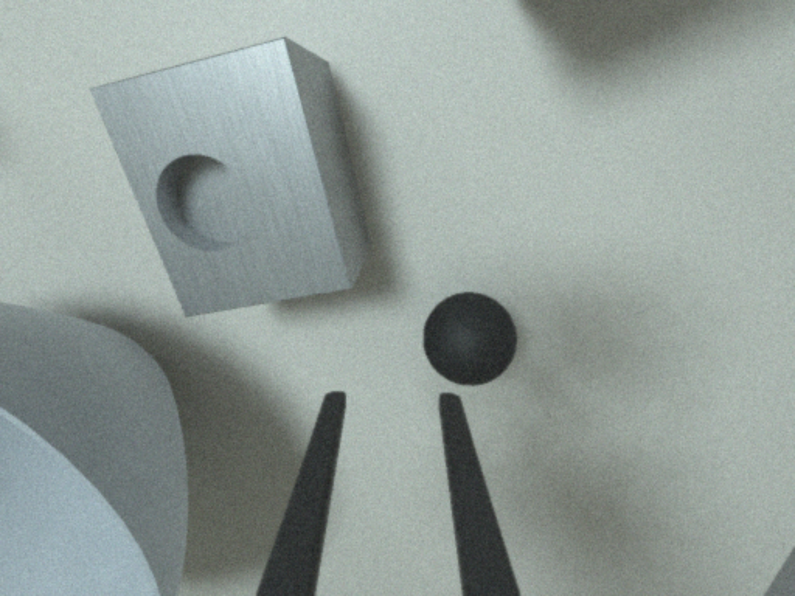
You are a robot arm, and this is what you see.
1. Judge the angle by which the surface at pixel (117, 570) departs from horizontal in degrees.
62 degrees
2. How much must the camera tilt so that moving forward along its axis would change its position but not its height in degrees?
67 degrees
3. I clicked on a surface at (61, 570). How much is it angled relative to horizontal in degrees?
61 degrees
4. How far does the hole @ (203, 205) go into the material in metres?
0.012 meters
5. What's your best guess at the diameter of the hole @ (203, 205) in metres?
0.030 meters
